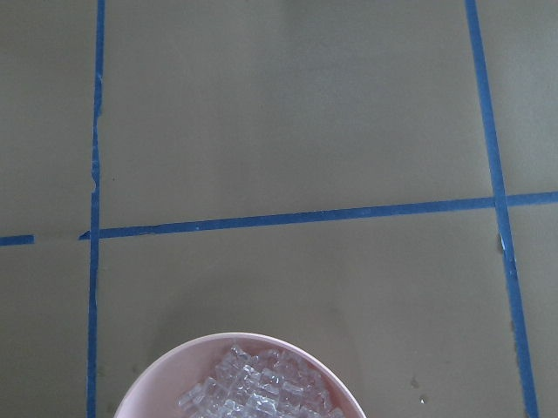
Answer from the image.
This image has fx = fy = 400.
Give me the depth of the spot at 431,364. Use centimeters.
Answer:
35.9
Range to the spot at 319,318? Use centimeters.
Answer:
37.9
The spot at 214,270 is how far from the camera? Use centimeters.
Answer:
40.2
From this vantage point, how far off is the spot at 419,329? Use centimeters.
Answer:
36.5
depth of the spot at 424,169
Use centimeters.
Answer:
38.6
